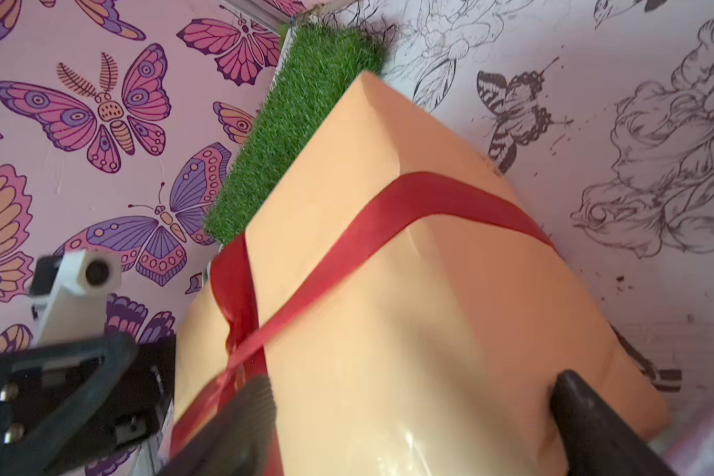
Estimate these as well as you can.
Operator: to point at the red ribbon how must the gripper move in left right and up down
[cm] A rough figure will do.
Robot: Right: 0 centimeters and up: 3 centimeters
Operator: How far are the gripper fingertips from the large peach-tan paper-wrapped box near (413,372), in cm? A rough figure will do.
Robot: Roughly 1 centimeter
